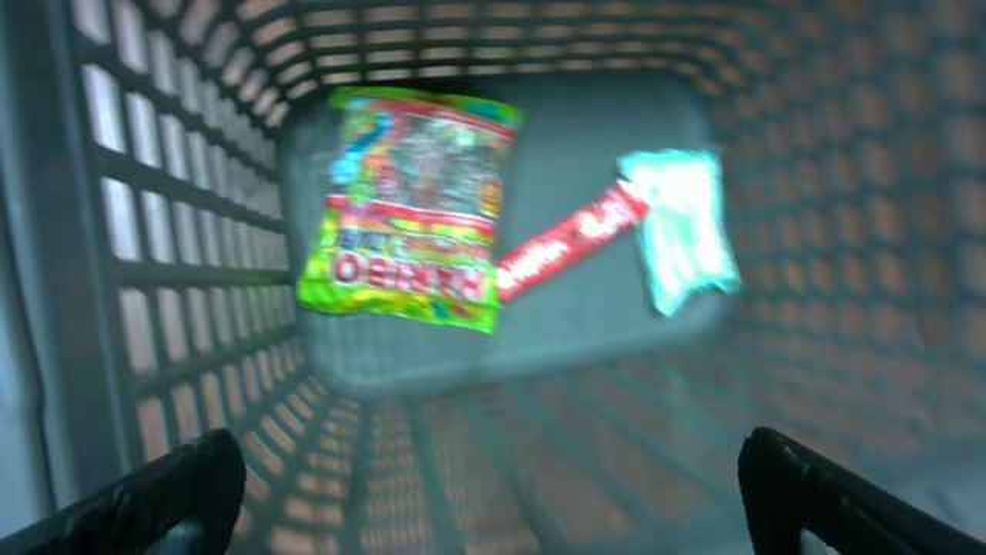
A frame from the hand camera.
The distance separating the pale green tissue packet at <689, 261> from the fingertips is 0.35 meters.
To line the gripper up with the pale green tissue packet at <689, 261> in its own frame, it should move 0.16 meters right and 0.09 meters down.
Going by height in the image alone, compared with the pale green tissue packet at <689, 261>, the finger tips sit lower.
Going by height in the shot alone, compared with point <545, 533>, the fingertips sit higher.
